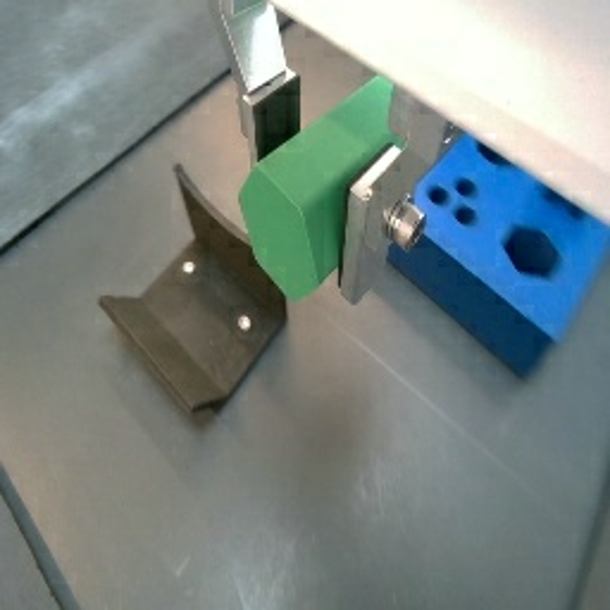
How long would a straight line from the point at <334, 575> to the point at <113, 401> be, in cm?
approx. 20.4 centimeters

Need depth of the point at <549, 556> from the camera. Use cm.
approx. 24.7 centimeters

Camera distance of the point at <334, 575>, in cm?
approx. 24.8 centimeters

